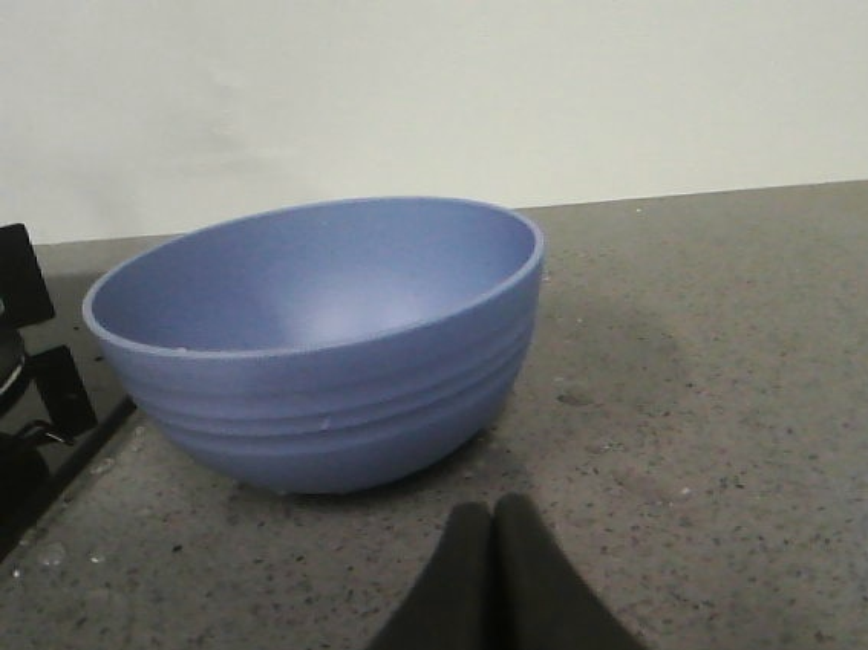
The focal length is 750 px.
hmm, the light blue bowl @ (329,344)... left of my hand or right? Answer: left
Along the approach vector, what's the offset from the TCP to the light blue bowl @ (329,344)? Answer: 0.077 meters
